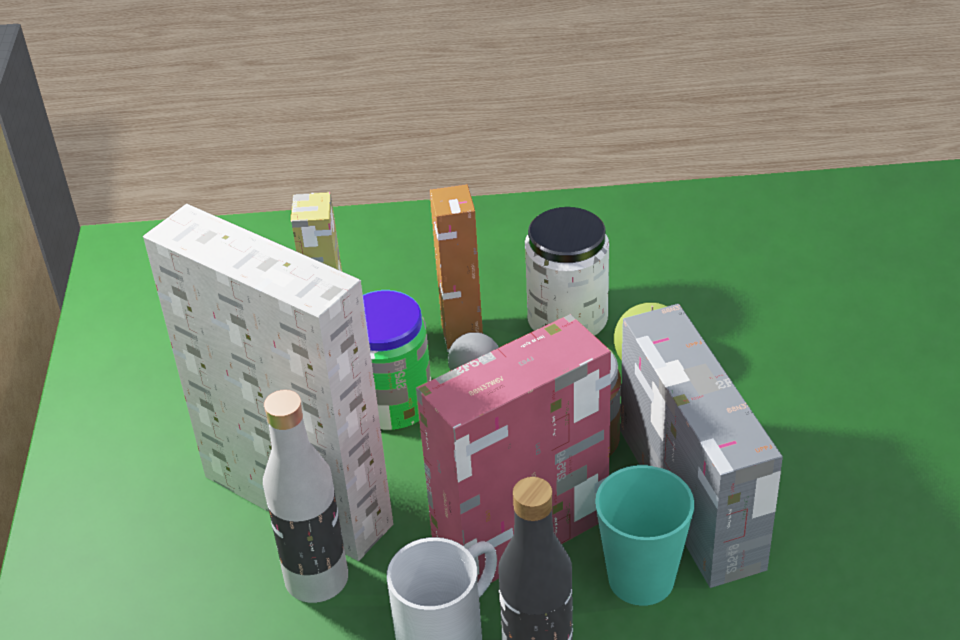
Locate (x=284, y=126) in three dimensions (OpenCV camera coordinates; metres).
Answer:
(-0.434, -0.430, 3.210)

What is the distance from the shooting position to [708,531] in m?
1.289

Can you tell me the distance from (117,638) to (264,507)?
18.9 cm

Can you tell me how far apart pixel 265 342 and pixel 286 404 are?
2.52 inches

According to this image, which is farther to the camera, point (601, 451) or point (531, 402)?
point (601, 451)

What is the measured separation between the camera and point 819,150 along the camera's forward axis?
304.8cm

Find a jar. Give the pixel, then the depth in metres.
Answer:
(567, 268), 1.505 metres

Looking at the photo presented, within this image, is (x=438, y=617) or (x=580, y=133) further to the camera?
(x=580, y=133)

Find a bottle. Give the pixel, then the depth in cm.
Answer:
(535,570), 114.7 cm

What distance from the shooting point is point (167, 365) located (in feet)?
5.197

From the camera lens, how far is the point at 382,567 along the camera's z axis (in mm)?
1361

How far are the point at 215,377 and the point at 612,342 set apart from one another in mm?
464

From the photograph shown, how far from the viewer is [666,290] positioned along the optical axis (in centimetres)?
163.8

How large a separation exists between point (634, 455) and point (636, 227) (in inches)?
14.61

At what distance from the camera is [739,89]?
323.5 centimetres

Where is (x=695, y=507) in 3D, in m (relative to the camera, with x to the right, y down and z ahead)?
(0.195, 0.170, 1.307)

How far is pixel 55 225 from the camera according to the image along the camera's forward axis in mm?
2430

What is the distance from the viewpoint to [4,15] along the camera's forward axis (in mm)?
3642

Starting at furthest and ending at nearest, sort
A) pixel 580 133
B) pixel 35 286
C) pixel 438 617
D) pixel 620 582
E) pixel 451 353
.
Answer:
pixel 580 133 → pixel 35 286 → pixel 451 353 → pixel 620 582 → pixel 438 617
